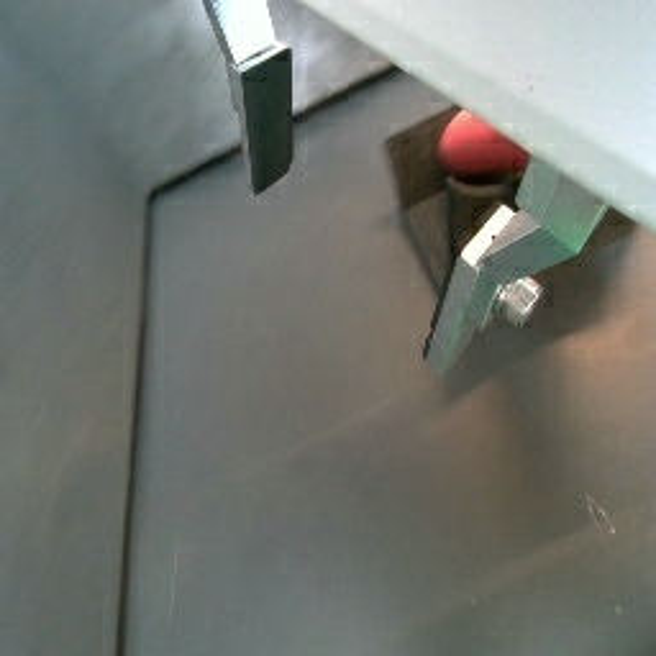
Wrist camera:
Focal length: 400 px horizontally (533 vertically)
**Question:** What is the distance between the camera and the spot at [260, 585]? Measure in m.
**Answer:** Roughly 0.199 m from the viewpoint.

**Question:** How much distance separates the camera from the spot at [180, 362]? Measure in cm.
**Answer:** It's 28.3 cm away.

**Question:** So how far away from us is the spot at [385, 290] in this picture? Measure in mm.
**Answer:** 266 mm.

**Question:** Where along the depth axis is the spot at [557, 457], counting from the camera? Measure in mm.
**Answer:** The camera is 191 mm from the spot at [557, 457].

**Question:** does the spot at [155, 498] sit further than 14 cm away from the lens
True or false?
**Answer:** true

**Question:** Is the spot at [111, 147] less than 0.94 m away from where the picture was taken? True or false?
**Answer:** true

